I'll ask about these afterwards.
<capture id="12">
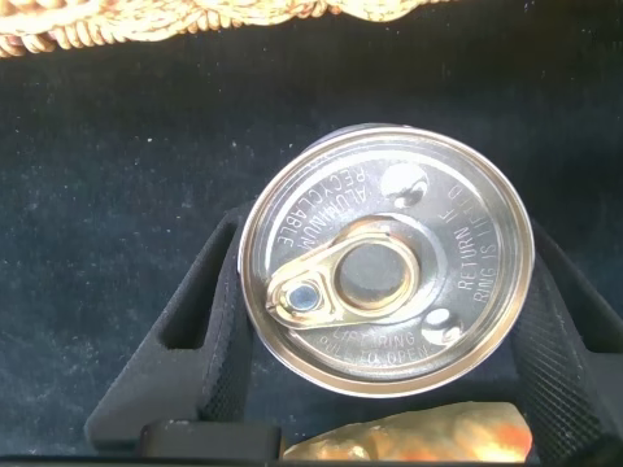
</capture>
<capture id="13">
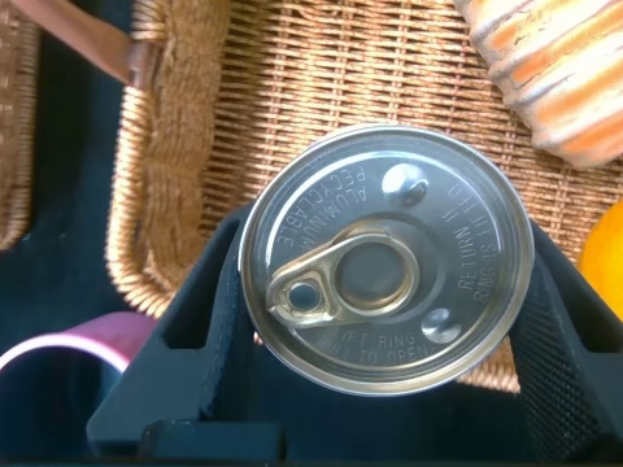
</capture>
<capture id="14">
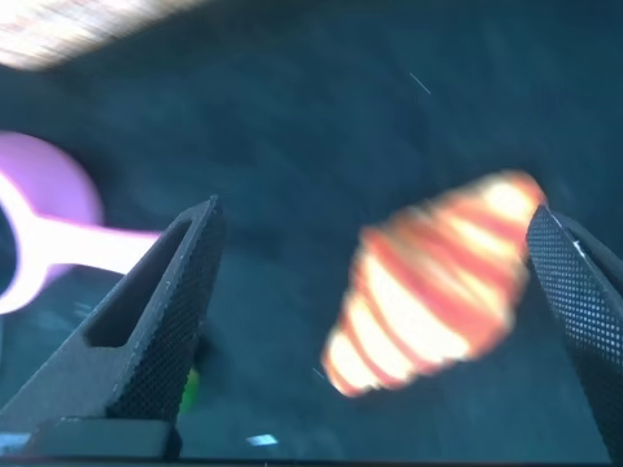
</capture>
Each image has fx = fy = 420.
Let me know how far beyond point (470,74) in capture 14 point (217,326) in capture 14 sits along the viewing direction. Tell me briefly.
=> Approximately 7.3 centimetres.
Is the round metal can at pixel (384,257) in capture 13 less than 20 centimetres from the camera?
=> yes
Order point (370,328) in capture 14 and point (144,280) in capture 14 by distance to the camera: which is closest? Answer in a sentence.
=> It's point (144,280) in capture 14.
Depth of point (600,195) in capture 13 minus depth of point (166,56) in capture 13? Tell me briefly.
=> Roughly 2.6 centimetres farther from the camera.
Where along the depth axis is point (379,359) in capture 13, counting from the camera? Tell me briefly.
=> Close to 10.3 centimetres.
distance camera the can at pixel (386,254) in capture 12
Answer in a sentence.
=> It's about 9.9 centimetres away.
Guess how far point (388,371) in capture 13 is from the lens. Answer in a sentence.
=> The camera is 10.3 centimetres from point (388,371) in capture 13.
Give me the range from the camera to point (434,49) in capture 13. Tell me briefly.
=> Looks like 20.1 centimetres.
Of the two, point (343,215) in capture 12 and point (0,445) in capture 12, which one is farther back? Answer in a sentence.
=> The more distant is point (0,445) in capture 12.
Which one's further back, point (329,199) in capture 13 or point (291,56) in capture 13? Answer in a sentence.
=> Point (291,56) in capture 13 lies farther out.
